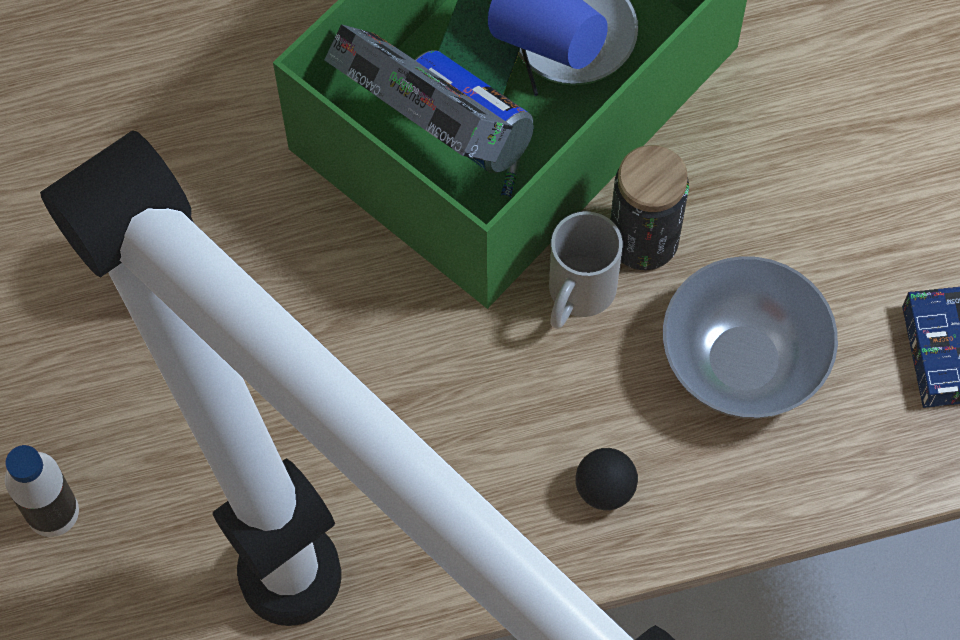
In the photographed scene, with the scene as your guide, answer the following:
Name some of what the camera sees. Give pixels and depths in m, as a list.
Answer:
- box (418,94): 1.967 m
- jar (649,205): 1.976 m

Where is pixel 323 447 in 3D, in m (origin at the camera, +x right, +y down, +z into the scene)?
(-0.104, 0.085, 1.457)

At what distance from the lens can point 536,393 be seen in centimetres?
205.4

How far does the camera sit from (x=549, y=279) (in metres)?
2.082

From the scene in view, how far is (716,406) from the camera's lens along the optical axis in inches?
78.14

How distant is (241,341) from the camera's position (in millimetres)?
1454

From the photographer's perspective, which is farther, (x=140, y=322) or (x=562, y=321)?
(x=562, y=321)

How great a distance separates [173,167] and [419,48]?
0.273 m

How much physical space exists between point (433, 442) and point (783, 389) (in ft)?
1.081

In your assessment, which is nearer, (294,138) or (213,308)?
(213,308)

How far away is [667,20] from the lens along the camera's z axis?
220.9 cm

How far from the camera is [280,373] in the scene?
1.451m

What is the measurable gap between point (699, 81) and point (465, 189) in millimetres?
257

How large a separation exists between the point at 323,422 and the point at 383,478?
5.4 cm

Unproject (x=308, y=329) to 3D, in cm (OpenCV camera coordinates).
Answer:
(-16.3, 0.9, 208.1)

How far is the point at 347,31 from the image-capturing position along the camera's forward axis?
2.023m

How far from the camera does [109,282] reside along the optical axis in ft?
6.894

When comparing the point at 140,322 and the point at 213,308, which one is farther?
the point at 140,322
